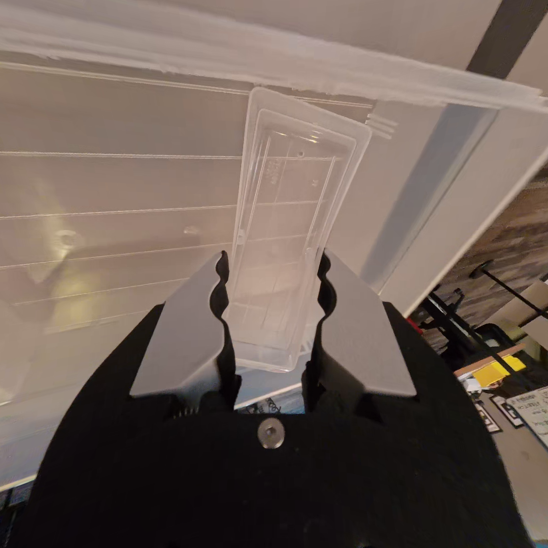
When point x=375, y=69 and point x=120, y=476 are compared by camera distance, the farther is point x=375, y=69.
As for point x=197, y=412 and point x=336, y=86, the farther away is point x=336, y=86.
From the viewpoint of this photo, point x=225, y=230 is 0.188 meters away.
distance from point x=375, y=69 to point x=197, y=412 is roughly 0.156 meters
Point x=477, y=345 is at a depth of 1.758 meters.
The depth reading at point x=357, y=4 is 0.122 meters.
